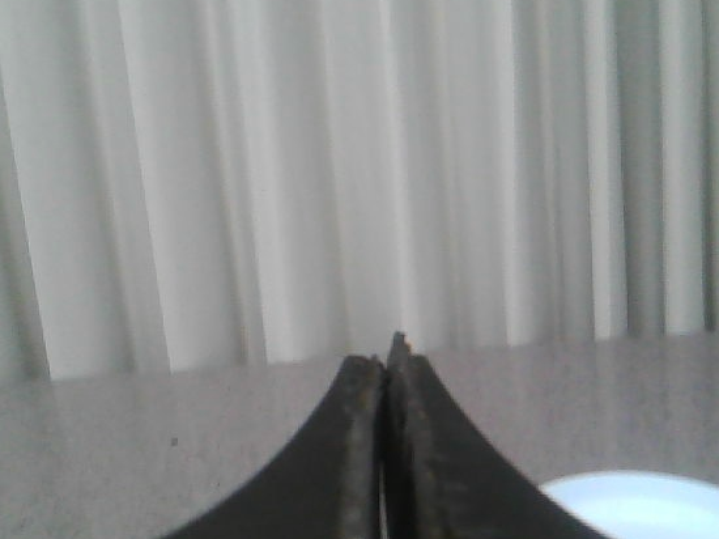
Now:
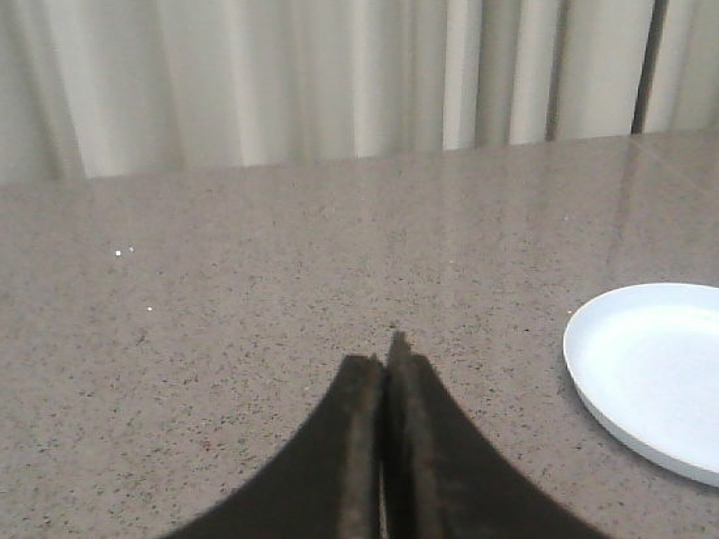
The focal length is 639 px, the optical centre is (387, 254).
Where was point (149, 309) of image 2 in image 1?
hidden
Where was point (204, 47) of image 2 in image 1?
[375, 253]
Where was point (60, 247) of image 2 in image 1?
[246, 423]
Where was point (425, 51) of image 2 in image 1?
[572, 250]
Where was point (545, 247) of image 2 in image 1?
[718, 433]
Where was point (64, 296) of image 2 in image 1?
[248, 464]
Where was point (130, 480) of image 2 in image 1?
out of view
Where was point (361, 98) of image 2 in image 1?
[512, 293]
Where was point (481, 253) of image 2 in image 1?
[647, 437]
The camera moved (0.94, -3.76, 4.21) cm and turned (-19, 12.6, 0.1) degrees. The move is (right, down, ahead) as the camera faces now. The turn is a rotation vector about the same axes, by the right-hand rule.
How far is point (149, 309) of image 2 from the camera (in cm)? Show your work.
Same point in image 1: hidden, so can't triangulate
Depth by eye ≈ 49.9 cm
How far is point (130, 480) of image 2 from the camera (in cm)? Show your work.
Same point in image 1: out of view, so can't triangulate
Depth by eye ≈ 35.5 cm
